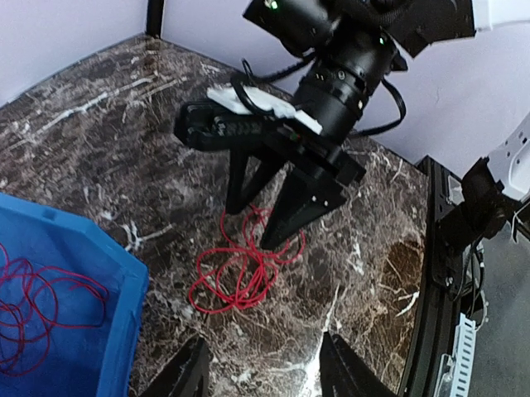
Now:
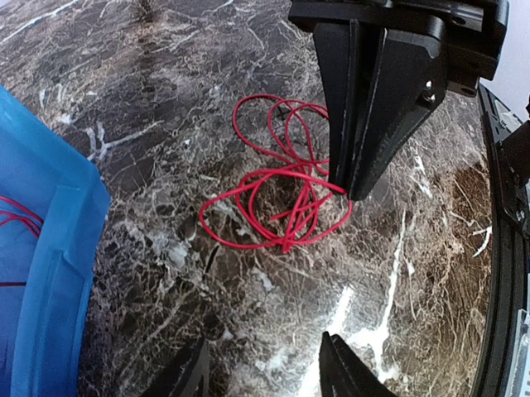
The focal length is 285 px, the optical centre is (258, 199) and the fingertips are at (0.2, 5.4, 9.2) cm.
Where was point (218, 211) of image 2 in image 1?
[211, 287]
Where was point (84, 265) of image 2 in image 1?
[138, 318]
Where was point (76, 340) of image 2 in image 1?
[130, 361]
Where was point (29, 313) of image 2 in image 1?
[112, 346]
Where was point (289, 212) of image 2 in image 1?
[255, 288]
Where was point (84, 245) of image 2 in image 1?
[139, 307]
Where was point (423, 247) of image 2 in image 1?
[350, 310]
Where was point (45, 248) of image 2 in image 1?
[122, 310]
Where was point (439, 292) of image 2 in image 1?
[361, 341]
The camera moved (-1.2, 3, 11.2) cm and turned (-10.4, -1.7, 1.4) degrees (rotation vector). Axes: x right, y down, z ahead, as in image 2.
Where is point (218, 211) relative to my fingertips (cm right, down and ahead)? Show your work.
In image 1: (211, 287)
Lens distortion: too large to triangulate
Depth ~ 16.9 cm
Right of the camera = (x - centre x) * depth / focal length = (218 - 258) * 16.9 / 285 = -2.4 cm
Down from the camera = (y - centre y) * depth / focal length = (211 - 199) * 16.9 / 285 = 0.7 cm
From the fingertips = (right, down, depth) - fingertips = (-2.4, 0.7, 16.9) - (0.2, 5.4, 9.2) = (-2.6, -4.7, 7.7) cm
Between the fingers? no
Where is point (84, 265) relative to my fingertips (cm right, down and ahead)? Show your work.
In image 1: (138, 318)
Lens distortion: noticeable, but triangulation still works here
Corrected for the turn = (138, 318) rotated by (10.4, 1.7, -1.4) degrees = (156, 263)
Parallax in x = 156 - 84 = 72 px
Pixels from centre = 156 - 258 = -102 px
Depth = (focal length * move right - pixels from centre * move ahead) / parallax = (285 * (-1.2) - (-102) * 11.2) / 72 = (-342 - (-1142.4)) / 72 = 800.4 / 72 = 11.1 cm
Right of the camera ~ -7.9 cm
Down from the camera ~ 3.0 cm
From the fingertips = (right, down, depth) - fingertips = (-7.9, 3.0, 11.1) - (0.2, 5.4, 9.2) = (-8.1, -2.4, 1.9) cm
Between the fingers? no
